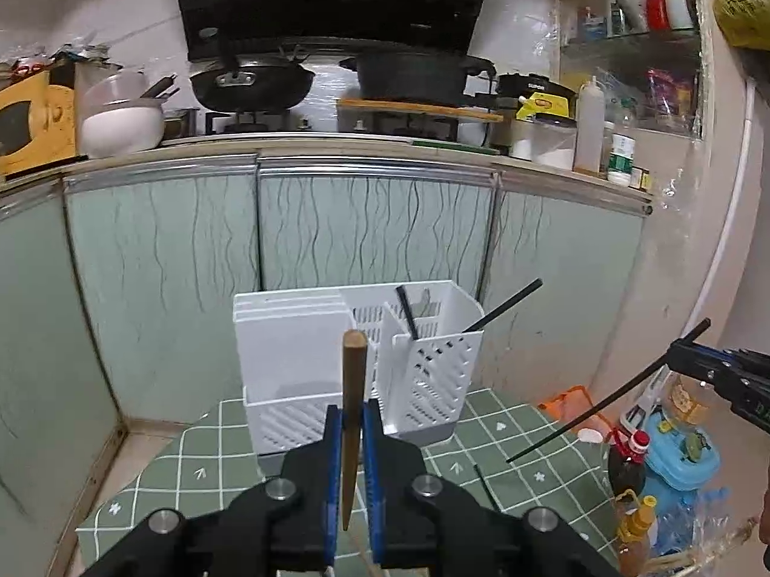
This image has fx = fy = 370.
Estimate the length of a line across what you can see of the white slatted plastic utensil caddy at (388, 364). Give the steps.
True span: about 23.5 cm
Endpoints: (242, 374), (475, 359)
Span in the image = sqrt((475 - 242)^2 + (374 - 359)^2) = 233 px
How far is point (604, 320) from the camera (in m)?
0.795
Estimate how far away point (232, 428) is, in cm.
44.4
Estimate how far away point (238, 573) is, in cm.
5.4
